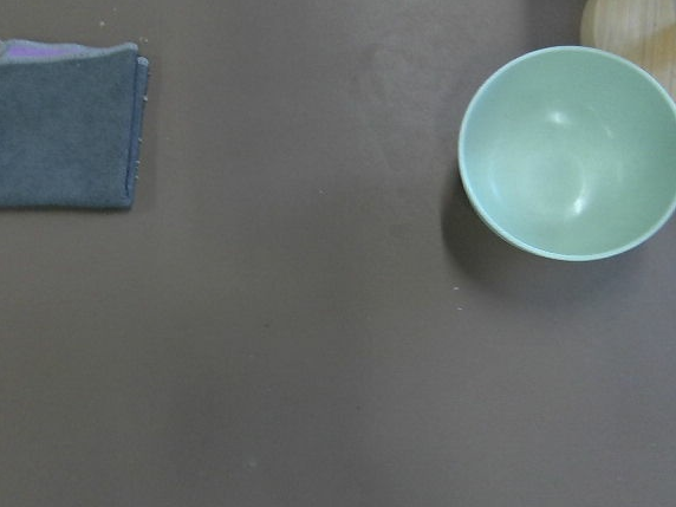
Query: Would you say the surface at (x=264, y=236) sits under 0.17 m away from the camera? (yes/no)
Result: No.
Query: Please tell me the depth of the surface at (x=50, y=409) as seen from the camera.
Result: 0.384 m.
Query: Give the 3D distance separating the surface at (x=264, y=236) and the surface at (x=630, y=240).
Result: 0.236 m.
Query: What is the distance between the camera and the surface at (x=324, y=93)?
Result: 0.405 m.
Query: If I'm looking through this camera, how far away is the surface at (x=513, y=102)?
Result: 0.357 m.
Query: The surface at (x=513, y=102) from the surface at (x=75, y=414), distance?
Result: 0.367 m.
